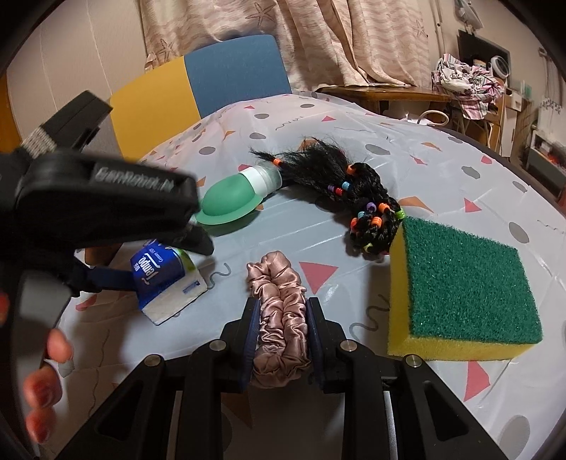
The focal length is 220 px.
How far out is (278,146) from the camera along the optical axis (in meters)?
0.29

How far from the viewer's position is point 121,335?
0.13 meters

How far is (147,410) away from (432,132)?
0.48 m

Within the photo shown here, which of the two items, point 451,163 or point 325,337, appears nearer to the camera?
point 325,337

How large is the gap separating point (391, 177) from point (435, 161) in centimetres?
10.8

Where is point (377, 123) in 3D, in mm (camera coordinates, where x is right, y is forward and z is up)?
(181, 331, 232)

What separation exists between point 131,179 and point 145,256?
110 millimetres

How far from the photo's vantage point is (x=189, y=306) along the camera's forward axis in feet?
0.48

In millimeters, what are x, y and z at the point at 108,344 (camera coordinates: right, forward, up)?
(-148, 127, -83)

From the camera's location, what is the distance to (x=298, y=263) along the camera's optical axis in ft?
0.51

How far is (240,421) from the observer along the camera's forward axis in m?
0.08

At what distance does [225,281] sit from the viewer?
156mm

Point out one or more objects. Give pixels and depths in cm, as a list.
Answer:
- sponge (463, 283): 7.3 cm

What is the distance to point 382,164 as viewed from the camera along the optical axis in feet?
0.66

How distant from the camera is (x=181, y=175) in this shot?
8.7cm

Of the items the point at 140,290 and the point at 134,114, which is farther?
the point at 134,114

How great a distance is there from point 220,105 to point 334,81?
0.52 meters

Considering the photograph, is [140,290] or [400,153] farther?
[400,153]
